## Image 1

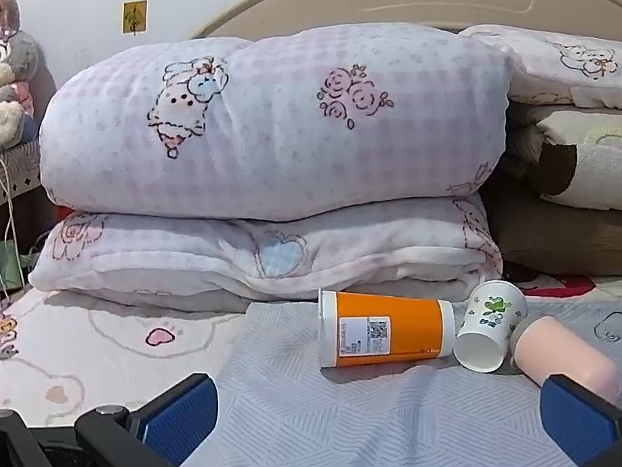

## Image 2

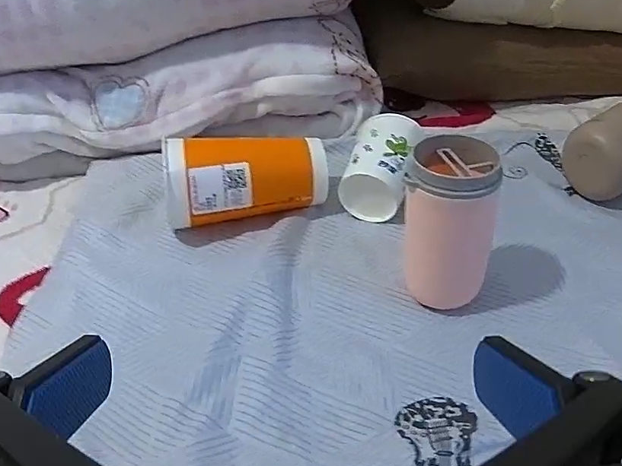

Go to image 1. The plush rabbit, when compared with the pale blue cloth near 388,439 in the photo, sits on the left.
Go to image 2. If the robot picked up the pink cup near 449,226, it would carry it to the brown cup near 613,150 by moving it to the right in the frame.
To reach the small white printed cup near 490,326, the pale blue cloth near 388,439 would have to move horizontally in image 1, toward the right.
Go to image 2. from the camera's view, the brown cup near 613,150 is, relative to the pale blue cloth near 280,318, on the right.
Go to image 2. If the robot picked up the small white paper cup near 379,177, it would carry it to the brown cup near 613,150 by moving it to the right in the frame.
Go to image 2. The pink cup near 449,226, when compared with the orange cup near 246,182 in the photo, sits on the right.
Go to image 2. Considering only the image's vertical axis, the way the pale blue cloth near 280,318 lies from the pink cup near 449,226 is down.
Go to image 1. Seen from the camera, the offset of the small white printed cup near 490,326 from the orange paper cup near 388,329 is 4.1 inches right, 0.1 inches up and 0.0 inches back.
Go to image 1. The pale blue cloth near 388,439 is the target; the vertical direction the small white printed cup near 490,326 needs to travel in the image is down.
